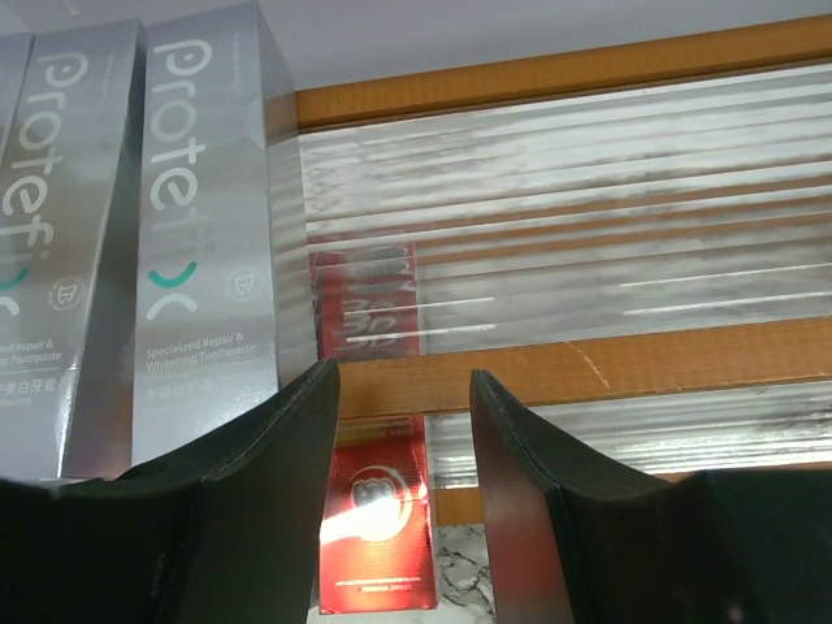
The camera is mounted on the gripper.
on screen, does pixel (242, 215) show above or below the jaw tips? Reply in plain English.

Pixel (242, 215) appears above the jaw tips in the frame.

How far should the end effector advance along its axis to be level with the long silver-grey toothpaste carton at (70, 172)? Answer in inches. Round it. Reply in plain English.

Along the tool axis, the long silver-grey toothpaste carton at (70, 172) sits beyond the tool tip by 3 inches.

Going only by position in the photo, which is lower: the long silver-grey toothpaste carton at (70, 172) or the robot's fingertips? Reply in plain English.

The robot's fingertips are lower in the photo.

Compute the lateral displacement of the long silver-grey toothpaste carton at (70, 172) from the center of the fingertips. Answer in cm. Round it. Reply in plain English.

Compared with the fingertips, the long silver-grey toothpaste carton at (70, 172) sits off to the side by 11 centimetres left.

